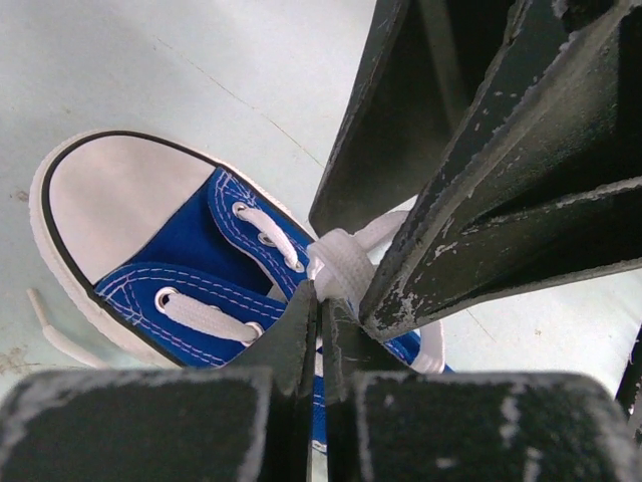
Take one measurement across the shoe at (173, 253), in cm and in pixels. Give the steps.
Real size ≈ 8.7 cm
Endpoints: (116, 344), (229, 167)
Size in the image = √((229 - 116)² + (344 - 167)²) = 210 px
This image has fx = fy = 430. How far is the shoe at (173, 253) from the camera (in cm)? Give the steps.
Depth = focal length × real size / size in the image = 430 × 8.7 / 210 = 17.8 cm
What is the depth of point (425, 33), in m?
0.11
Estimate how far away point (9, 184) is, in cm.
18.8
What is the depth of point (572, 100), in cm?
7.9
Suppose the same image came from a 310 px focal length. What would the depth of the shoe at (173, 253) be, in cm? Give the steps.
Depth = focal length × real size / size in the image = 310 × 8.7 / 210 = 12.8 cm
